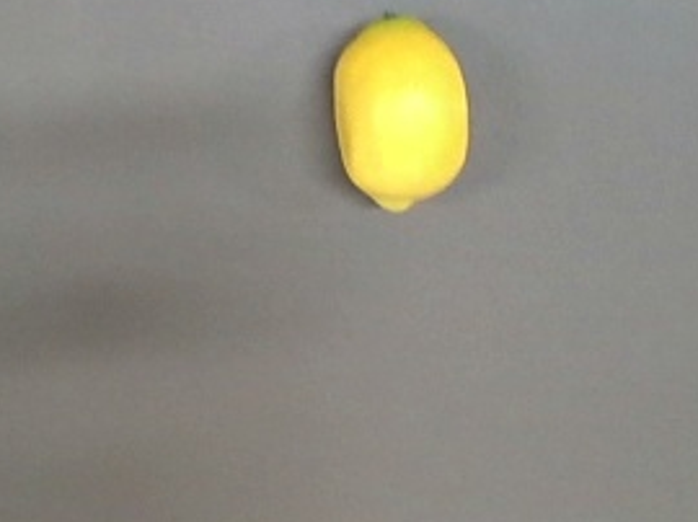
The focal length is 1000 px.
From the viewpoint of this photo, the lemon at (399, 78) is 0.442 m away.
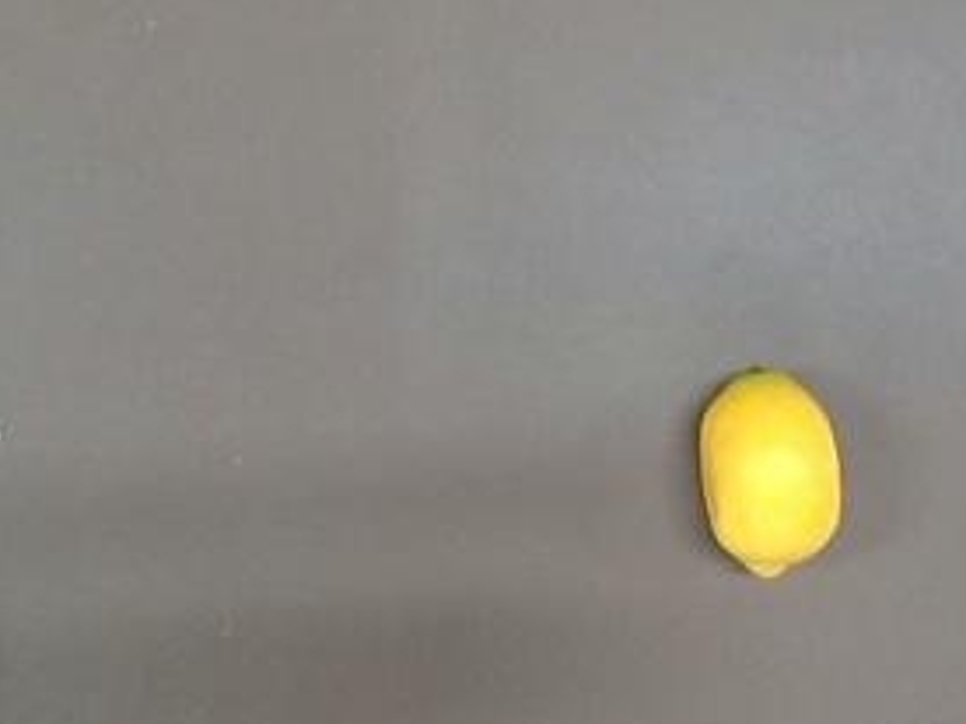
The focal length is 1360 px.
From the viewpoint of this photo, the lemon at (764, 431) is 0.584 m away.
